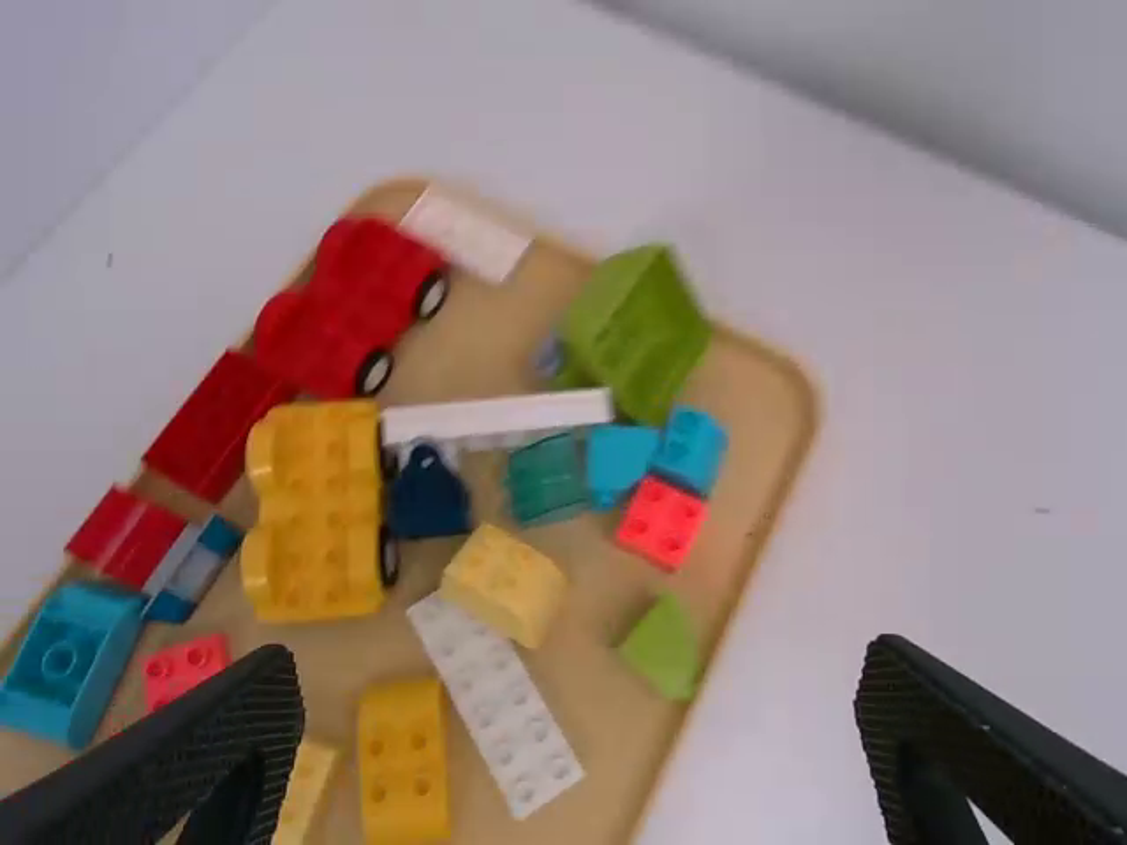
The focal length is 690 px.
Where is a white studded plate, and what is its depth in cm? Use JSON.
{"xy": [495, 705], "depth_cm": 29.1}
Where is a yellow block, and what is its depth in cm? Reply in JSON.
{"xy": [504, 587], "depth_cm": 28.5}
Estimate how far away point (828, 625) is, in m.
0.314
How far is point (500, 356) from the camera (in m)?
0.354
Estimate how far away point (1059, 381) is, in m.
0.360
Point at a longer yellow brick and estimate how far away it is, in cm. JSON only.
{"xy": [407, 764], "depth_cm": 27.2}
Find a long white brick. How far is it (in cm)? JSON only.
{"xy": [495, 418], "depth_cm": 30.0}
